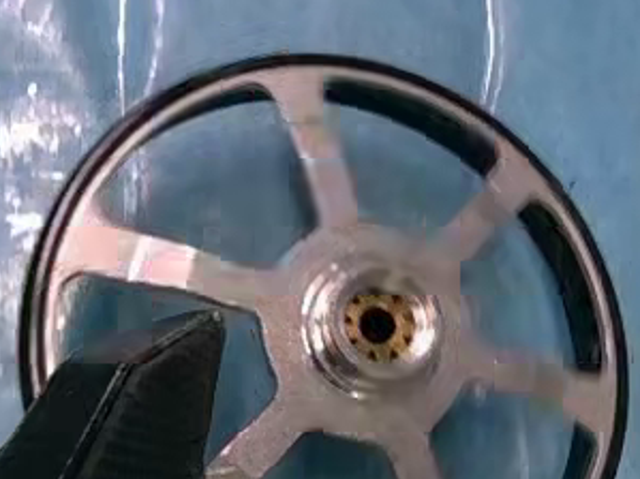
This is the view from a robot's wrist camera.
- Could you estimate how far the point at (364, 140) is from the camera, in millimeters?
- 148 millimeters from the camera.
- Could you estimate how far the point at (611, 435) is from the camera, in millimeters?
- 123 millimeters from the camera.
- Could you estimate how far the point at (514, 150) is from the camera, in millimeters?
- 127 millimeters from the camera.
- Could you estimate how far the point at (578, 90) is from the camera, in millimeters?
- 162 millimeters from the camera.
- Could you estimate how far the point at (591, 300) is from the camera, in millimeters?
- 127 millimeters from the camera.
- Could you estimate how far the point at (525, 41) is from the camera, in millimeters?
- 163 millimeters from the camera.
